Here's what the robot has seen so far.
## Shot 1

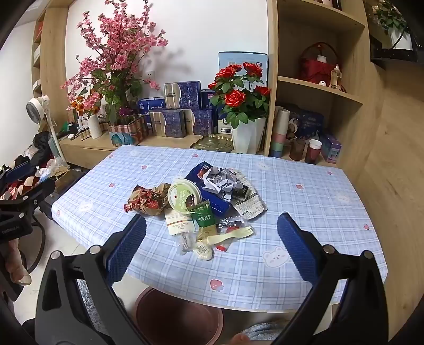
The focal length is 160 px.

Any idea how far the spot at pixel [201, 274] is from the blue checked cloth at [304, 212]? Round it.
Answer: 34 centimeters
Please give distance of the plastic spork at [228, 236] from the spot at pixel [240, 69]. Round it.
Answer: 64 centimeters
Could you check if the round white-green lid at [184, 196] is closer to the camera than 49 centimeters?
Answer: yes
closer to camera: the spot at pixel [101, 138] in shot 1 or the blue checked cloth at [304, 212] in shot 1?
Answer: the blue checked cloth at [304, 212] in shot 1
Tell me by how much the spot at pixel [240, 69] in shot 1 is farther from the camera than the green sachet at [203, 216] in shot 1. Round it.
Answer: 23 centimeters
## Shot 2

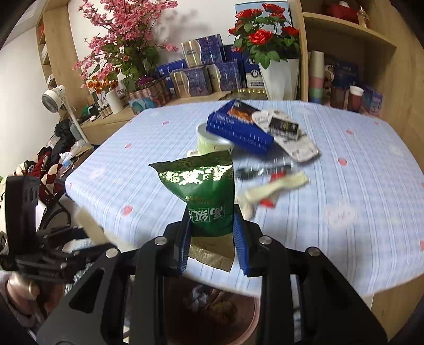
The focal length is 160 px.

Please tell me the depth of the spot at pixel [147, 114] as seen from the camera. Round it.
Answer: 70 centimeters
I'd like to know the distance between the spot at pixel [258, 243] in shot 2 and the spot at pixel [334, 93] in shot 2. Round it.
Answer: 71 centimeters
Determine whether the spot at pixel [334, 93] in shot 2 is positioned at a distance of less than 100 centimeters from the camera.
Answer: yes
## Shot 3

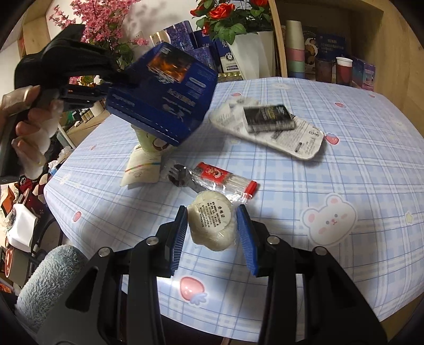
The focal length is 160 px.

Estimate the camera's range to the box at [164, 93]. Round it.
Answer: 21 centimeters
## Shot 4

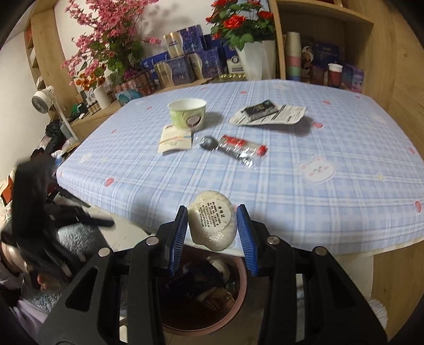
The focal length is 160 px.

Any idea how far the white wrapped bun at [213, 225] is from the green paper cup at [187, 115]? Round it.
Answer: 24 centimeters
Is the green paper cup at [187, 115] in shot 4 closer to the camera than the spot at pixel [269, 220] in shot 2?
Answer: no
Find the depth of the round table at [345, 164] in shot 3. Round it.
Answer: 16 centimeters
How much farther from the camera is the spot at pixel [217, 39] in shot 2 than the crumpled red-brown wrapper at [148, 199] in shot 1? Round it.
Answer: 21 centimeters
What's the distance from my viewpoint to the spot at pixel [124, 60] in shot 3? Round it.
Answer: 84 centimeters
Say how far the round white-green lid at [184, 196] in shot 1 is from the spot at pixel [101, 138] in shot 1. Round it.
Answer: 112 centimeters
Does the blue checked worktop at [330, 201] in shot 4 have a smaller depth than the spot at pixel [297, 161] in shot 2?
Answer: yes
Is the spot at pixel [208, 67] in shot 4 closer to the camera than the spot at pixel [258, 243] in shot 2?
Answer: no
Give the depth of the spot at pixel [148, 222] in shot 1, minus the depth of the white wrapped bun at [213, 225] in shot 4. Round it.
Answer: 30 centimeters
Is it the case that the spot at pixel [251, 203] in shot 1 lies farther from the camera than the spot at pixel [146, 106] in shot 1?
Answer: no
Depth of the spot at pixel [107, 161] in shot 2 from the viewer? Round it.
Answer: 46 centimeters
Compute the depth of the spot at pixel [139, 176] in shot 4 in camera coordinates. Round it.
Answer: 28 centimeters
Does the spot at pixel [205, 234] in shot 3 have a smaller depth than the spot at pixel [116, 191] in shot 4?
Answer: yes
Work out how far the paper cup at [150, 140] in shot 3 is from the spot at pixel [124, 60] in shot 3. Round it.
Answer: 109 centimeters
